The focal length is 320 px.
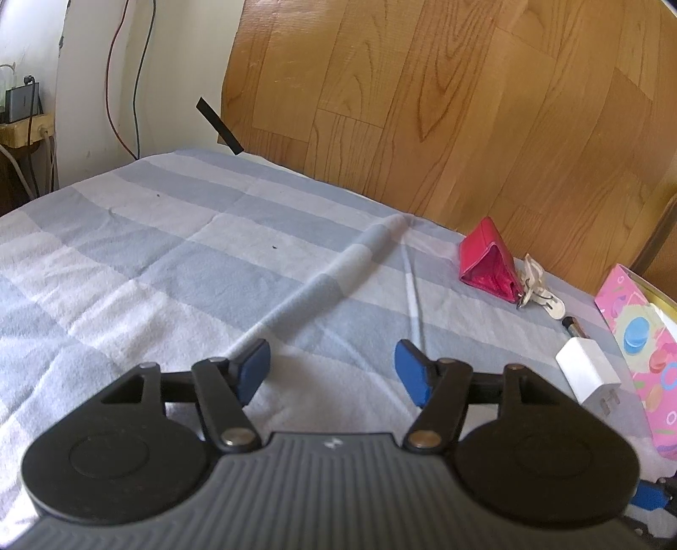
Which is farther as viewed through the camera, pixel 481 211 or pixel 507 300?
pixel 481 211

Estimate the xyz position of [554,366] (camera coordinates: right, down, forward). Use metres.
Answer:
(0.189, 0.080, 0.208)

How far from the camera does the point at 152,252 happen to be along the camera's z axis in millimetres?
206

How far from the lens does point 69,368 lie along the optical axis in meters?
0.113

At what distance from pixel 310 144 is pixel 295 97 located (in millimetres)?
68

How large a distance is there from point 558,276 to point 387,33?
1.413 feet

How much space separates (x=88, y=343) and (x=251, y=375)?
0.101 m

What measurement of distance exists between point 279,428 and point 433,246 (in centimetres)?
27.2

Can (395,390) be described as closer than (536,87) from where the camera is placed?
Yes

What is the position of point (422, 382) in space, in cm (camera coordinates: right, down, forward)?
(3.2, 3.9, 10.3)

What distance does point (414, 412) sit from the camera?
0.497 feet

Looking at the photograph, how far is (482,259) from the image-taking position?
0.904 feet

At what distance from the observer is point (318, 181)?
0.425 metres

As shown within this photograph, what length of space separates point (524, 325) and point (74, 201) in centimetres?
44.8

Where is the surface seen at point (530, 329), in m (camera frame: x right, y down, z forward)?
(0.184, 0.054, 0.244)

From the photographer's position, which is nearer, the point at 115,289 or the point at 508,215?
the point at 115,289

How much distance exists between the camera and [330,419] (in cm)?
13.9

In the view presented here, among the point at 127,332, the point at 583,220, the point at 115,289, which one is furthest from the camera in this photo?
the point at 583,220

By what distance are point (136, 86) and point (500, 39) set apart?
1.783 ft

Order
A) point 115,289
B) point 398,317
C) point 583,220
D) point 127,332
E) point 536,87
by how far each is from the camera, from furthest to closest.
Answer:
point 583,220
point 536,87
point 398,317
point 115,289
point 127,332

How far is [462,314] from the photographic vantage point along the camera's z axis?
0.786 feet

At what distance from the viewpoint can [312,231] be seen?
0.960 ft

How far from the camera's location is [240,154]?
0.433 meters
